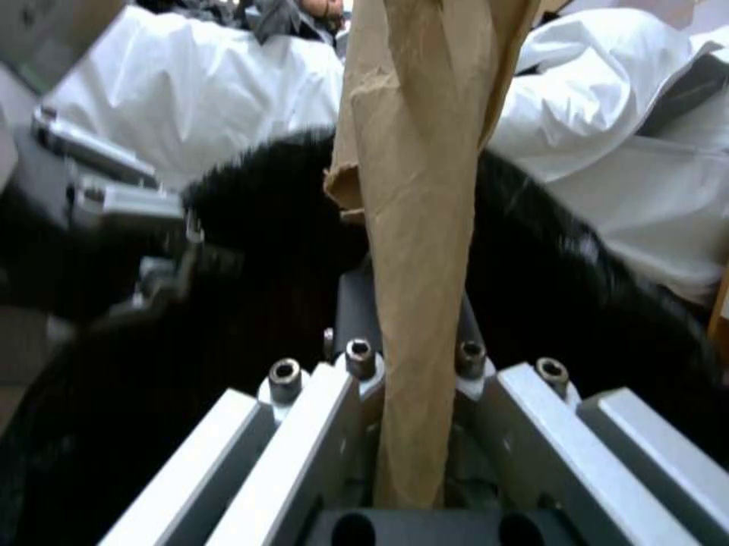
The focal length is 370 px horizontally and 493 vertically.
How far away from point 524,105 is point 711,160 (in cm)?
43.8

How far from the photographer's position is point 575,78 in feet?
2.152

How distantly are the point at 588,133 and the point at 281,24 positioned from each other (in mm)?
519

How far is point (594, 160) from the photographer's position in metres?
0.633

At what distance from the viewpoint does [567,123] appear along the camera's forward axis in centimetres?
60.9

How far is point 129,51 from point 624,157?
825mm

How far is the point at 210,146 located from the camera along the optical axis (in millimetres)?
516

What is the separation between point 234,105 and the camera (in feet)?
1.695

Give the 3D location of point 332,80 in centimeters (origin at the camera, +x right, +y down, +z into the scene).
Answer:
(-4.2, -22.3, 55.0)

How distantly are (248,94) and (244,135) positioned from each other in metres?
0.045

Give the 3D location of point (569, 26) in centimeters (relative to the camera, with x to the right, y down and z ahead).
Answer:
(44.0, -39.9, 76.1)

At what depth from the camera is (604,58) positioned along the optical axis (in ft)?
2.250

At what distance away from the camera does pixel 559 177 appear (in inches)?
24.73

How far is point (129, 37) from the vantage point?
1.679ft

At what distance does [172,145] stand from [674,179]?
2.911 ft

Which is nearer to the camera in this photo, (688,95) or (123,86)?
(123,86)

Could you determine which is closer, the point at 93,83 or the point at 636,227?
the point at 93,83

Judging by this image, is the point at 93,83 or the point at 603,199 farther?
the point at 603,199

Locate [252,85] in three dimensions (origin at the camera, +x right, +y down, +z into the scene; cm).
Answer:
(-15.3, -20.6, 52.2)

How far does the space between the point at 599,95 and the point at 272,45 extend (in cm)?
55.6

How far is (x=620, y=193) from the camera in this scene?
67.7cm
